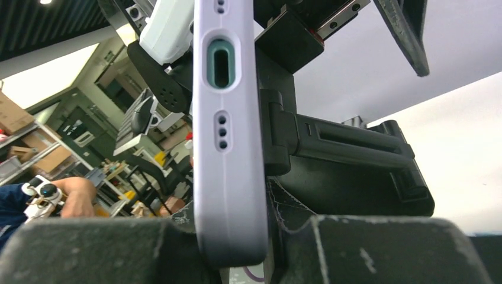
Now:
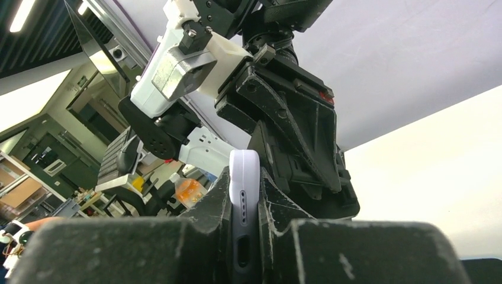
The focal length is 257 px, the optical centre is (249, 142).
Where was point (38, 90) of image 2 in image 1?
[67, 62]
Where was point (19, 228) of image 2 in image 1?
[41, 182]
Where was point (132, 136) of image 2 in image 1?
[147, 97]
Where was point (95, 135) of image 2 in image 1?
[121, 109]
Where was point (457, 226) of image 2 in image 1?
[495, 199]
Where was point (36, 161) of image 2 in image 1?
[68, 133]
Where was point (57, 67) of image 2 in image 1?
[85, 40]
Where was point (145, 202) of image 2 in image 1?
[165, 175]
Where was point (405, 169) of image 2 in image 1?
[436, 140]
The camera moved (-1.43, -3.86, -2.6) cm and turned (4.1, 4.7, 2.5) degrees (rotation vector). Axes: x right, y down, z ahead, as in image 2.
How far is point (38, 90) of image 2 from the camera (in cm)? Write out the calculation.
Match in image 1: (67, 62)
Lens distortion: small
Corrected for the turn = (67, 62) rotated by (-4.1, -4.7, -2.5) degrees = (34, 86)
Parallax in x = 34 − 38 = -4 px, too small to triangulate
Depth ≈ 372.0 cm
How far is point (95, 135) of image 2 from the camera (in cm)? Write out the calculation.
Match in image 1: (121, 109)
Lens distortion: small
Corrected for the turn = (121, 109) rotated by (-4.1, -4.7, -2.5) degrees = (93, 133)
Parallax in x = 93 − 95 = -2 px, too small to triangulate
Depth ≈ 450.6 cm
